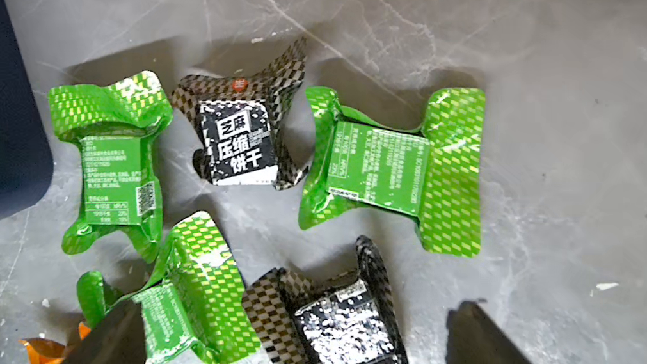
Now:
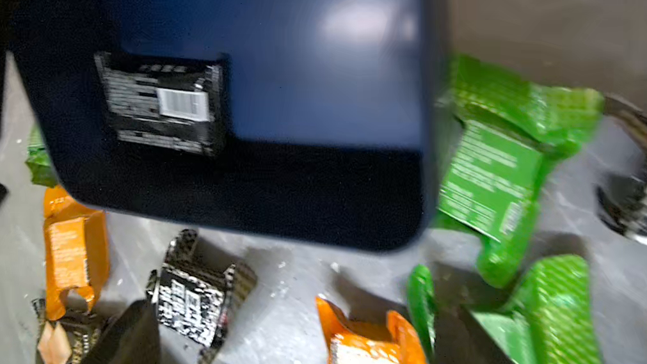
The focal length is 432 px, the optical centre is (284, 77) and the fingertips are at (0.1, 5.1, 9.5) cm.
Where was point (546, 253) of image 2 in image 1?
[183, 218]
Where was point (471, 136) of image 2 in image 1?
[89, 150]
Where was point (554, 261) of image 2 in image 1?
[185, 223]
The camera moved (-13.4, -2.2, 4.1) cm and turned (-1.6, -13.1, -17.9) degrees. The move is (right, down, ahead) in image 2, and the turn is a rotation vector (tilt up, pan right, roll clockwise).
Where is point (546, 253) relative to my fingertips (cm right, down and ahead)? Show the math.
Same point in image 1: (183, 218)
Lens distortion: small
Without the rotation = (183, 218) rotated by (1.6, 13.1, 17.9) degrees = (248, 179)
Shift in x = 248 - 546 = -298 px
Pixels from centre = 248 - 284 = -36 px
Depth = (focal length * move right - pixels from centre * move ahead) / shift = (432 * (-13.4) - (-36) * 4.1) / (-298) = (-5788.8 - (-147.6)) / (-298) = -5641.2 / (-298) = 18.9 cm
Right of the camera: about 11.4 cm
Down from the camera: about 7.2 cm
From the fingertips = (right, down, depth) - fingertips = (11.4, 7.2, 18.9) - (0.1, 5.1, 9.5) = (11.3, 2.1, 9.4) cm
Would closing now pinch that exact spot? no
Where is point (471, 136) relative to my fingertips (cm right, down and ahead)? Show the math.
Same point in image 1: (89, 150)
Lens distortion: small
Without the rotation = (89, 150) rotated by (1.6, 13.1, 17.9) degrees = (188, 89)
Shift in x = 188 - 471 = -283 px
Pixels from centre = 188 - 284 = -96 px
Depth = (focal length * move right - pixels from centre * move ahead) / shift = (432 * (-13.4) - (-96) * 4.1) / (-283) = (-5788.8 - (-393.6)) / (-283) = -5395.2 / (-283) = 19.1 cm
Right of the camera: about 8.2 cm
Down from the camera: about 2.4 cm
From the fingertips = (right, down, depth) - fingertips = (8.2, 2.4, 19.1) - (0.1, 5.1, 9.5) = (8.1, -2.7, 9.6) cm
Would closing now pinch that exact spot? no
